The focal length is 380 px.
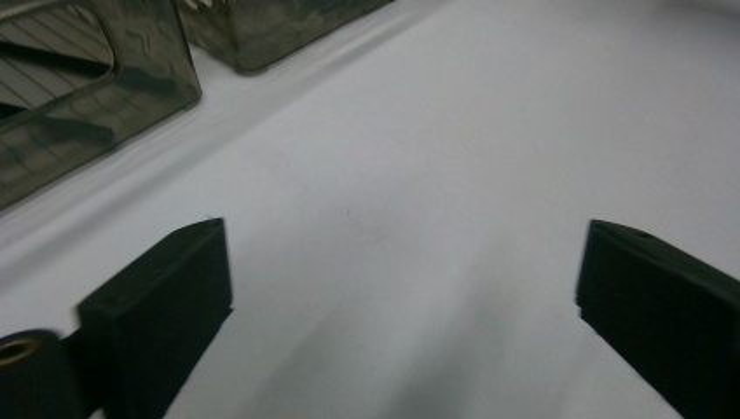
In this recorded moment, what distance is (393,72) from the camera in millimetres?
224

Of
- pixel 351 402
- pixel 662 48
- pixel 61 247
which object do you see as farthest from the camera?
pixel 662 48

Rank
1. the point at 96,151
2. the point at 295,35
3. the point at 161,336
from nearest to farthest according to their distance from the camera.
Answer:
the point at 161,336 → the point at 96,151 → the point at 295,35

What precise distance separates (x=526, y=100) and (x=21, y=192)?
244mm

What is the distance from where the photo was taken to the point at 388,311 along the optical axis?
5.31 inches

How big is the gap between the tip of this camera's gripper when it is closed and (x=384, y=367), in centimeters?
4.5

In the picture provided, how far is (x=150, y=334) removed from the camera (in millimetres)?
61

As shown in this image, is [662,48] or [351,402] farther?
[662,48]

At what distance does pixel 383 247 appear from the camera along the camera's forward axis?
151 millimetres

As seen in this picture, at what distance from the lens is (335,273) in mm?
142

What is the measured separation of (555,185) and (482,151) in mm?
38

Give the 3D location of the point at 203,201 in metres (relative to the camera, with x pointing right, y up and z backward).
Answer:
(-0.069, 0.003, -0.157)

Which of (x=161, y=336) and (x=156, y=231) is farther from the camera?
(x=156, y=231)

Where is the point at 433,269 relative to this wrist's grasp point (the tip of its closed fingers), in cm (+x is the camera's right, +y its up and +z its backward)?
(1.5, -1.6, -3.3)

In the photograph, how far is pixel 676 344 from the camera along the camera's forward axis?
6.5cm

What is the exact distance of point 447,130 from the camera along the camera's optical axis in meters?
0.197

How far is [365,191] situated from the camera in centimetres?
16.7

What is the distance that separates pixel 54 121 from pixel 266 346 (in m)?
0.117

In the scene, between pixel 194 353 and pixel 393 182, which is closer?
pixel 194 353

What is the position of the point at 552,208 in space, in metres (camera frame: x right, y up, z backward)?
(0.082, 0.000, -0.171)

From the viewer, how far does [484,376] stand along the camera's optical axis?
12.4cm

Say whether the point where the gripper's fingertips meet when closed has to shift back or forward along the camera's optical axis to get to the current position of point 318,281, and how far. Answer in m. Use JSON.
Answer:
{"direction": "forward", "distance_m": 0.026}

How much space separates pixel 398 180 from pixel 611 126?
0.133m

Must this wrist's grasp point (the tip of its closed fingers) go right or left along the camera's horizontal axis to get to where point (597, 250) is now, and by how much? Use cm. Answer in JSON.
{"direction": "right", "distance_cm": 3.9}

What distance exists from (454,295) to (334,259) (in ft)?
0.155

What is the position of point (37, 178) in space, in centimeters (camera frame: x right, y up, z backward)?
(-13.1, 1.2, -14.8)
